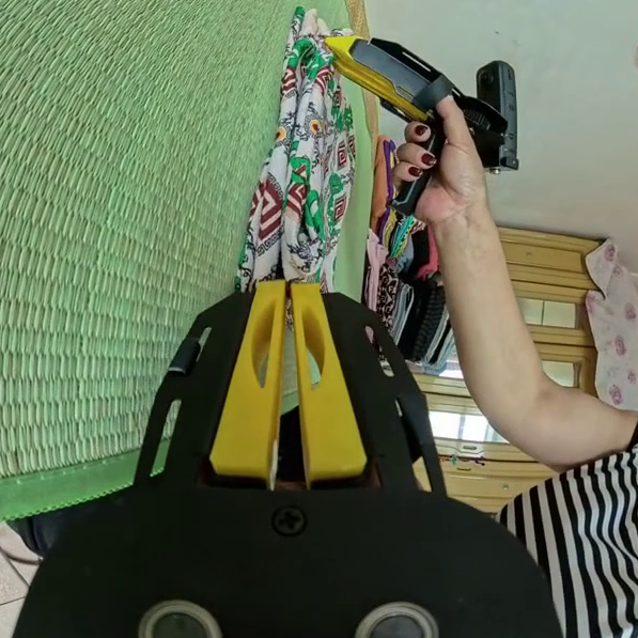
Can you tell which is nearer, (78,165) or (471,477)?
(78,165)

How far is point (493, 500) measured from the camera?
5.366 ft

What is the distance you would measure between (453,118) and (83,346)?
287 mm

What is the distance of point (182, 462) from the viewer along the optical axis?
61 mm

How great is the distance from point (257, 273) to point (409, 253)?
1.394 metres

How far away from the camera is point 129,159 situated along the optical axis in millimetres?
107

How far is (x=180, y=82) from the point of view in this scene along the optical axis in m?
0.124

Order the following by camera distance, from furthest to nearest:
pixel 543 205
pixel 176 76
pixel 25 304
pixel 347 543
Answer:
pixel 543 205, pixel 176 76, pixel 25 304, pixel 347 543

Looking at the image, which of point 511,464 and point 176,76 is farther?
point 511,464

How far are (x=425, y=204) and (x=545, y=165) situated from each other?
4.859 ft

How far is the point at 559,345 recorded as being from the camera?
165.2 centimetres

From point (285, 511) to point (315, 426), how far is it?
24mm

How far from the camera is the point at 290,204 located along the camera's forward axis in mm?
237

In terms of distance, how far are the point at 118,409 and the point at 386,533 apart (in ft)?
0.407

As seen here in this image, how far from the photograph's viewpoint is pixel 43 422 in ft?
0.257

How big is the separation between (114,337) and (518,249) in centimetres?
222.3

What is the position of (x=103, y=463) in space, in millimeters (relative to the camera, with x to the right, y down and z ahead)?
(-94, 67, 104)

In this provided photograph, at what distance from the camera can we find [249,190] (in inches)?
8.79

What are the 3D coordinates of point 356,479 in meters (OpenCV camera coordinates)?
(0.009, 0.037, 0.065)

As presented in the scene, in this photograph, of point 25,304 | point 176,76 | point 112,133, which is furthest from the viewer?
point 176,76

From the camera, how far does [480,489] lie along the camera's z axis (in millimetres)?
1655

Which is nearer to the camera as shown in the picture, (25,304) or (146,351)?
(25,304)

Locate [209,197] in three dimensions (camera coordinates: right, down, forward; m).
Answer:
(-0.070, -0.079, 0.177)
